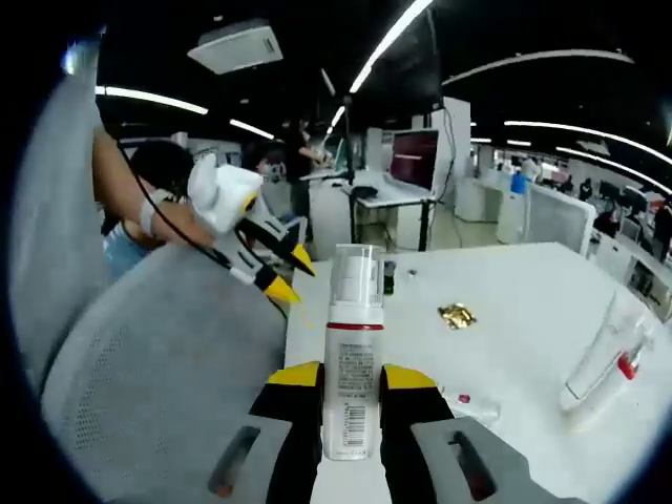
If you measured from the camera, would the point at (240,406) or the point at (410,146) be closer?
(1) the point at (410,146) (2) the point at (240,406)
2

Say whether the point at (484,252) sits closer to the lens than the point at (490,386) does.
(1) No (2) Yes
1

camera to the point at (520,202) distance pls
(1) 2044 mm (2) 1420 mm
1

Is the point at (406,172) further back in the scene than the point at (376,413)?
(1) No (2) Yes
2

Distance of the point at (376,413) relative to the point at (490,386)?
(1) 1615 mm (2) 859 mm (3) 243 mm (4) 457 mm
3

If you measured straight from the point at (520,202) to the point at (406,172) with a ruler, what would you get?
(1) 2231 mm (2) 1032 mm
1

